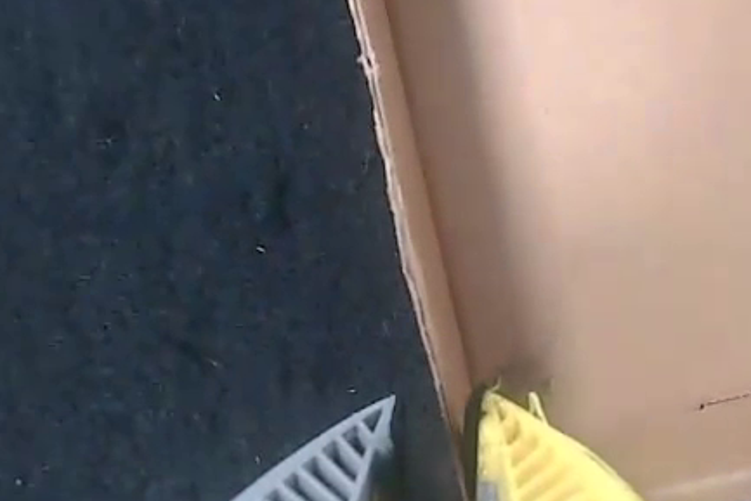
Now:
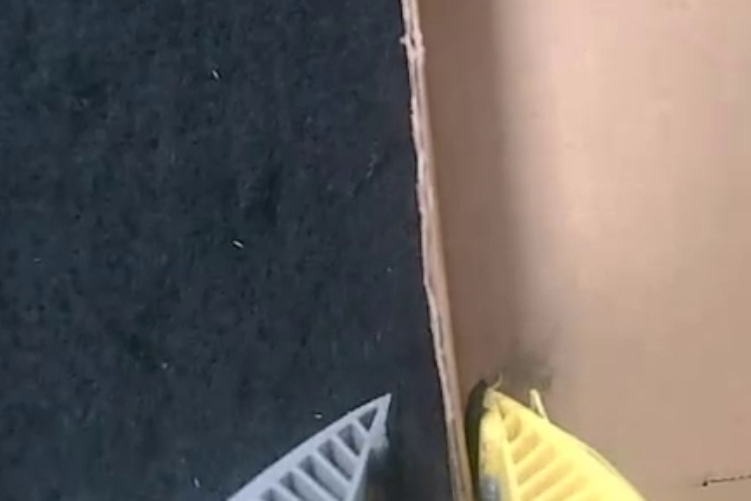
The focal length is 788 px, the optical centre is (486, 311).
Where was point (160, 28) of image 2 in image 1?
[162, 63]
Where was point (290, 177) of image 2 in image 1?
[296, 183]
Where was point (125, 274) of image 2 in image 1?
[170, 289]
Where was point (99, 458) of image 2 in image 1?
[174, 447]
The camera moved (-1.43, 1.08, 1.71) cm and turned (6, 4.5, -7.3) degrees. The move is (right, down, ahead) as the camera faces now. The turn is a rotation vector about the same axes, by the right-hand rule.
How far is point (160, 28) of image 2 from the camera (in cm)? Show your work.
Same point in image 1: (162, 63)
Lens distortion: small
Corrected for the turn = (162, 63) rotated by (-6, -4.5, 7.3) degrees = (128, 101)
Parallax in y = 101 - 28 = 73 px
Pixels from centre = 101 - 311 = -210 px
Depth = (focal length * move down - pixels from centre * move ahead) / parallax = (788 * 1.08 - (-210) * 1.71) / 73 = (851.04 - (-359.1)) / 73 = 1210.14 / 73 = 16.6 cm
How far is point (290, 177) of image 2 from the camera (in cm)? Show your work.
Same point in image 1: (296, 183)
Lens distortion: small
Corrected for the turn = (296, 183) rotated by (-6, -4.5, 7.3) degrees = (245, 237)
Parallax in y = 237 - 177 = 60 px
Pixels from centre = 237 - 311 = -74 px
Depth = (focal length * move down - pixels from centre * move ahead) / parallax = (788 * 1.08 - (-74) * 1.71) / 60 = (851.04 - (-126.54)) / 60 = 977.58 / 60 = 16.3 cm
